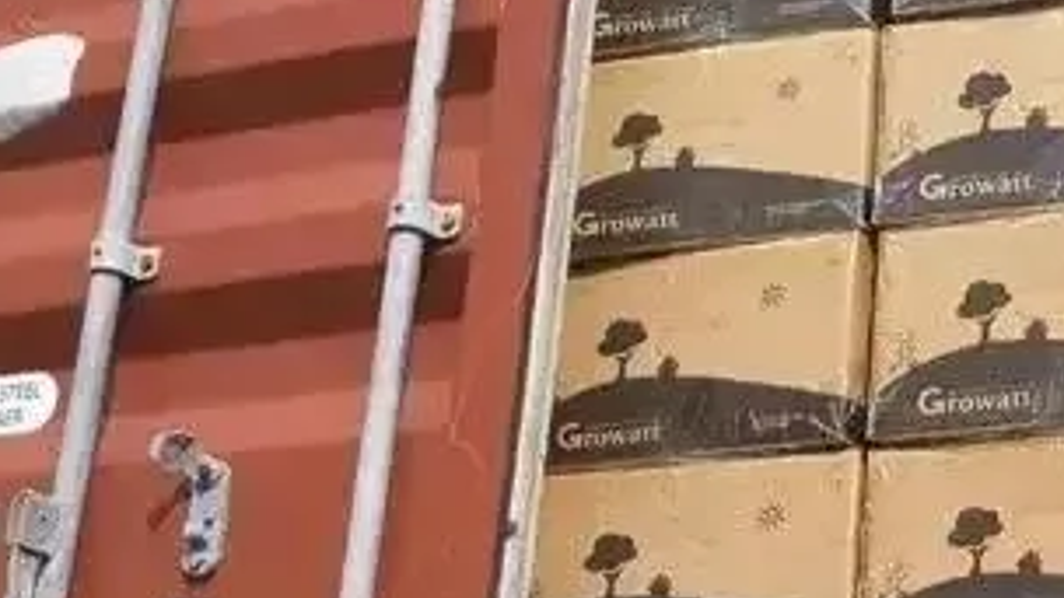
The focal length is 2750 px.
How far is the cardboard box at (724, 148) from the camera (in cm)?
330.7
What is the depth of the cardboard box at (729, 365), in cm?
319.8
